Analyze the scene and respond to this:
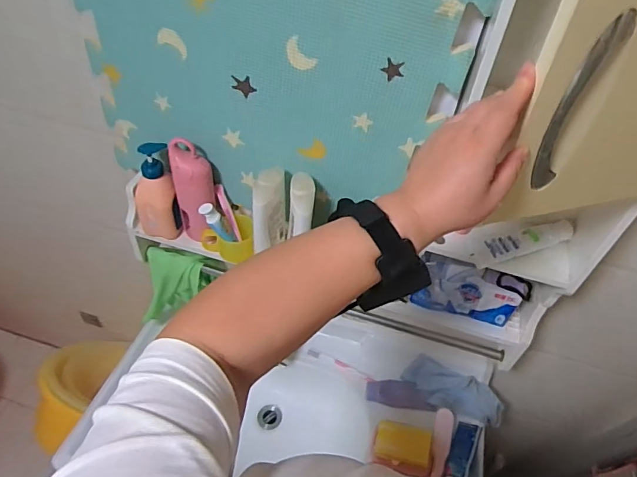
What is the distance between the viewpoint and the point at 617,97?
369 millimetres

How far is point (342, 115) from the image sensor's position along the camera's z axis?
65.2 cm

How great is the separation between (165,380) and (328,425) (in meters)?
0.961

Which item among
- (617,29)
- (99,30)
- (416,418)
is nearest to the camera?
(617,29)

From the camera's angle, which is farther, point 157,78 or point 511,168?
point 157,78

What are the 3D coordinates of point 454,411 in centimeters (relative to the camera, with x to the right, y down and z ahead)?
(31.6, 39.8, 104.4)

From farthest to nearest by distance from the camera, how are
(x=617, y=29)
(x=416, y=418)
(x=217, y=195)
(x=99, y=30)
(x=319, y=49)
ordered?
(x=416, y=418), (x=217, y=195), (x=99, y=30), (x=319, y=49), (x=617, y=29)

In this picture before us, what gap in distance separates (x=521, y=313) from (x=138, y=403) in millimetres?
747

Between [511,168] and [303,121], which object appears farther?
[303,121]

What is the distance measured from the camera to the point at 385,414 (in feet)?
3.430

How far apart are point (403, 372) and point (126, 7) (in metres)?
0.927

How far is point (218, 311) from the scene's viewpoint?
315mm

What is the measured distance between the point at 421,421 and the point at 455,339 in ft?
0.914

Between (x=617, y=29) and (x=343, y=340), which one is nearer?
(x=617, y=29)

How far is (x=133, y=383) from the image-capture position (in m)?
0.282

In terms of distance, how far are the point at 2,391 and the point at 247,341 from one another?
85.85 inches

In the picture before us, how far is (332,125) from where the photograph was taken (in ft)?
2.218

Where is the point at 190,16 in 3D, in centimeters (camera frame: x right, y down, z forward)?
(-17.2, -30.1, 61.2)

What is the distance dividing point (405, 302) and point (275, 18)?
1.754 ft

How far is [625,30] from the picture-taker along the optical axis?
1.025 feet

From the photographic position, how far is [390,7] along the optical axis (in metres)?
0.519

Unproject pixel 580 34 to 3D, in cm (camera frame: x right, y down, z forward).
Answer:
(18.3, -14.3, 30.2)

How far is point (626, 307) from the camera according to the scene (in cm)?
85.6
